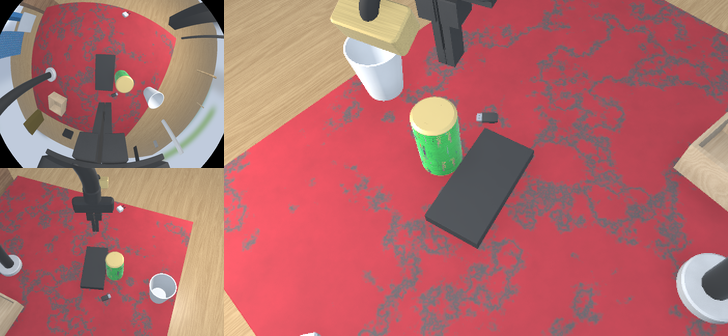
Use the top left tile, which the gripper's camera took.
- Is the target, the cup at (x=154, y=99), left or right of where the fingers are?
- The answer is right.
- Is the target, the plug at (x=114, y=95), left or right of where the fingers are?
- The answer is right.
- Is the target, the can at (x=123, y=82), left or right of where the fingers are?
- The answer is right.
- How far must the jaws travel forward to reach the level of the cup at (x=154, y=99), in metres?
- Estimated 0.224 m.
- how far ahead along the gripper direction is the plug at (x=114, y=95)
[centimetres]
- About 26.8 cm along the axis.
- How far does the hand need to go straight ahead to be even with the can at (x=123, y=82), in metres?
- 0.152 m forward.
